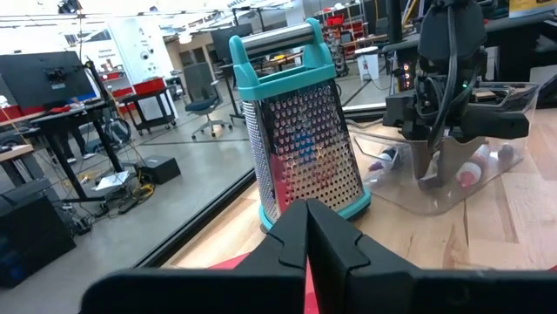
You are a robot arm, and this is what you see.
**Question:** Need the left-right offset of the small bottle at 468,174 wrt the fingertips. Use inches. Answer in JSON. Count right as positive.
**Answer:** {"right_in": 9.3}

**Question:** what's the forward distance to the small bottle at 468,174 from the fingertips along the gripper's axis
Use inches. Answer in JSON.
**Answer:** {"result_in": 9.6}

